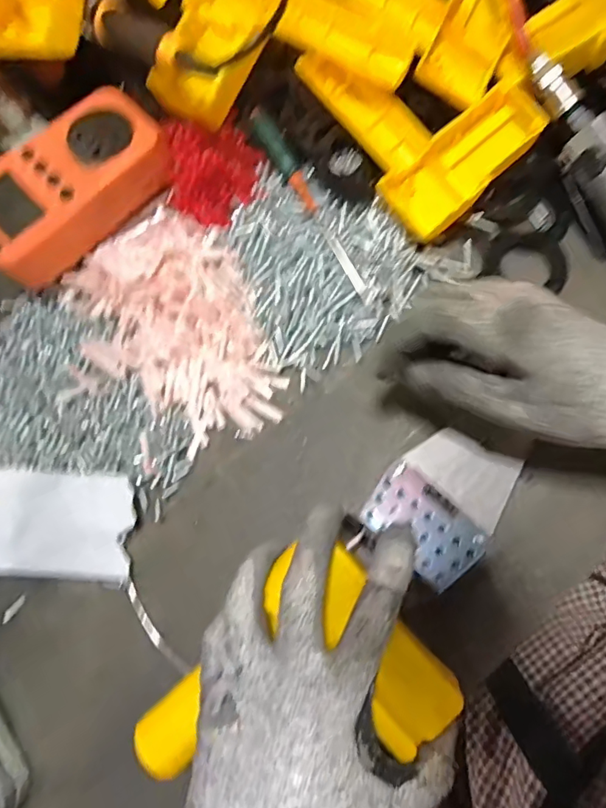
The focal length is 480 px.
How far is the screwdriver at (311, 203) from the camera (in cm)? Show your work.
Edge pixels: (251, 111), (365, 286)
True span across the view: about 14.0 cm
Span in pixels = sqrt((365 - 251)^2 + (286 - 111)^2) = 209 px
Distance from the camera = focal length * true span / span in pixels = 480 * 14.0 / 209 = 32.2 cm
